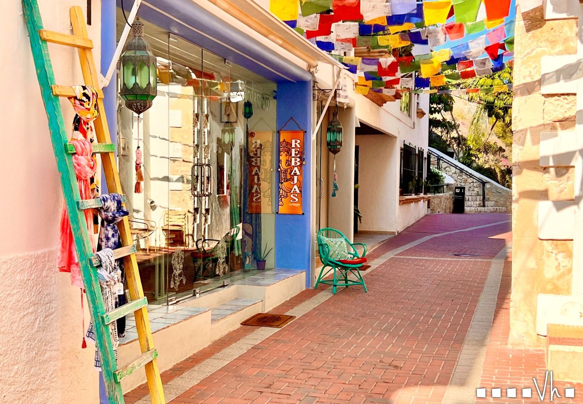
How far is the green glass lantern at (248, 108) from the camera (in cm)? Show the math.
Edge pixels: (247, 100), (247, 119)
True span: about 25.3 cm
Span in pixels = 119 - 100 = 19 px
Focal length: about 640 px
Distance = focal length * true span / span in pixels = 640 * 25.3 / 19 = 852.2 cm
